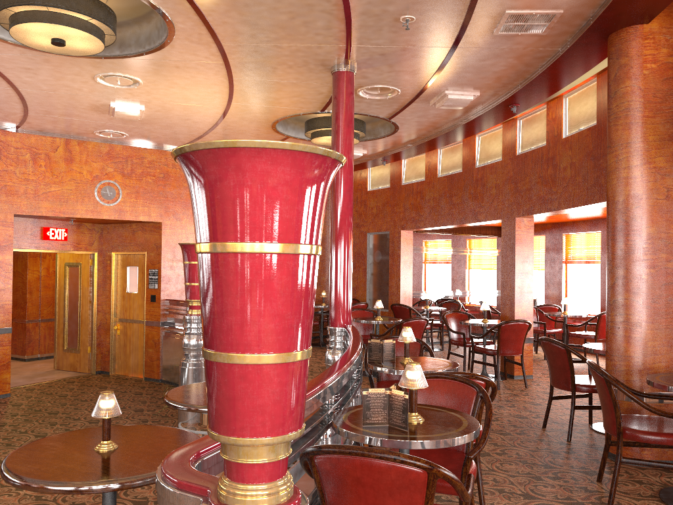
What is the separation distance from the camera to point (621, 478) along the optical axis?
3892 millimetres

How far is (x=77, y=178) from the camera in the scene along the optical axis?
8276 millimetres

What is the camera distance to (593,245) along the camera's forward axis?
32.5 ft

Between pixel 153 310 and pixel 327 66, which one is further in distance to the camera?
pixel 153 310

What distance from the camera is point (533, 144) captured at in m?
7.09

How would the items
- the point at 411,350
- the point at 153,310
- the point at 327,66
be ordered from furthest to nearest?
1. the point at 153,310
2. the point at 327,66
3. the point at 411,350

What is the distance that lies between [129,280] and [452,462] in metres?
7.70

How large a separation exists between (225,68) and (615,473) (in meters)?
4.48

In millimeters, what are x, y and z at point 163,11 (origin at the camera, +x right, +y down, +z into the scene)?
(-1239, -1781, 4168)

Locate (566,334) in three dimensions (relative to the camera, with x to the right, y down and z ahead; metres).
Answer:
(3.56, 1.14, 9.04)

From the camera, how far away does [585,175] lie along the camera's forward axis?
5981 mm

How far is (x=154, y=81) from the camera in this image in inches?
227

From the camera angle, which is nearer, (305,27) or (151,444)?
(151,444)

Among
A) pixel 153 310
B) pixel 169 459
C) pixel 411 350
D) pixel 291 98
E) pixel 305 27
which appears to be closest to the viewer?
pixel 169 459

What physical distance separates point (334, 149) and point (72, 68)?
2.56 metres

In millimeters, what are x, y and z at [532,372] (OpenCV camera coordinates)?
(2497, 1429, 7443)

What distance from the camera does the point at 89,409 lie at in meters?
7.16

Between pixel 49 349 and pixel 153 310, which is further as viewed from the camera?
pixel 49 349

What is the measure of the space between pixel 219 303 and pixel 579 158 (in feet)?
18.9

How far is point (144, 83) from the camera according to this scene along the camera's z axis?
19.2ft

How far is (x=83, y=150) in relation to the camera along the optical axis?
833cm

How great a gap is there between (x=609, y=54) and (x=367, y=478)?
3904mm

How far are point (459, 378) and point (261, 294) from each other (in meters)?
2.15
